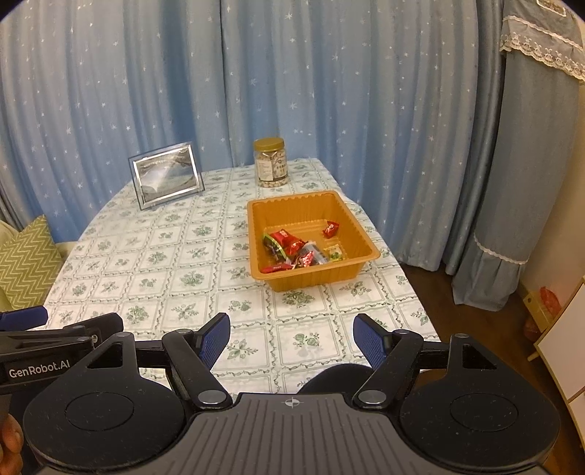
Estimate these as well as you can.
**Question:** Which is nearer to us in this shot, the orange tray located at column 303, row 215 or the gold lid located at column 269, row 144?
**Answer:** Out of the orange tray located at column 303, row 215 and the gold lid located at column 269, row 144, closest to the camera is the orange tray.

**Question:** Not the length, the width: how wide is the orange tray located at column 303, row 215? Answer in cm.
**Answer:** The orange tray located at column 303, row 215 measures 21.5cm across.

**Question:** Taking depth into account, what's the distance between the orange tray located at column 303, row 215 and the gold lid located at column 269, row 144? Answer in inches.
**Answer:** The estimated distance from the gold lid located at column 269, row 144 to the orange tray located at column 303, row 215 is 11.2in.

